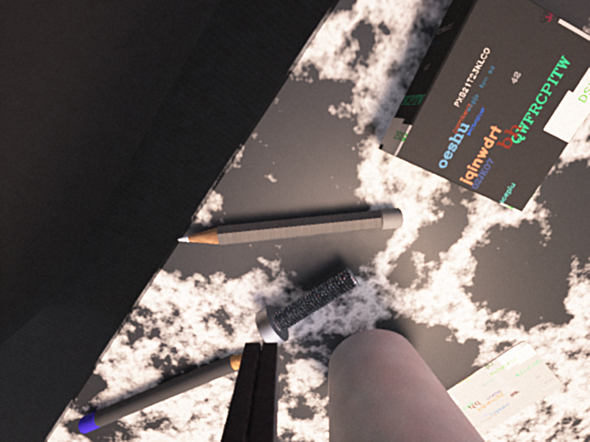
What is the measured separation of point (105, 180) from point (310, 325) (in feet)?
2.935

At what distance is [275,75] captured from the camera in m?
0.923

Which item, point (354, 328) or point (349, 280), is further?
point (354, 328)

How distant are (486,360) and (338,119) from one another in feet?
0.618

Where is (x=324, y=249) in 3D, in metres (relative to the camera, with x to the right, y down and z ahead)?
(0.017, 0.016, 0.190)

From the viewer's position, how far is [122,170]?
3.220ft

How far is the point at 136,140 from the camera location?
3.069ft

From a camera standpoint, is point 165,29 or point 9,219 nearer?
point 9,219

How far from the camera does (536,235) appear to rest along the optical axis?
19.1 centimetres

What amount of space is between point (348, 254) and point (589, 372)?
7.71 inches

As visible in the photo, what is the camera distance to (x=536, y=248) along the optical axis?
19.4cm

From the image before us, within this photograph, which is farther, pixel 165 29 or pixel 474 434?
pixel 165 29

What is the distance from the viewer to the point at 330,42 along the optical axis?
0.154m

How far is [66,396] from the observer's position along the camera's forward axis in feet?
4.208

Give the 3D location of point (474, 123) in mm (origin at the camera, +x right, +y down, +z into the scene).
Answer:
(77, -42, 142)

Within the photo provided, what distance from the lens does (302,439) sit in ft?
0.788

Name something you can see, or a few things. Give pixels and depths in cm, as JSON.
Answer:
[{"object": "cup", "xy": [389, 394], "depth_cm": 15.5}, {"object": "pencil", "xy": [300, 227], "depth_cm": 17.4}, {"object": "card", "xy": [503, 387], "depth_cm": 22.9}, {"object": "bolt", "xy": [301, 308], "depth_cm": 18.4}, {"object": "box", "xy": [495, 98], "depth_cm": 13.9}, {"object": "pen", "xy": [159, 393], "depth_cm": 20.9}]

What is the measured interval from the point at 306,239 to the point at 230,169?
57 millimetres
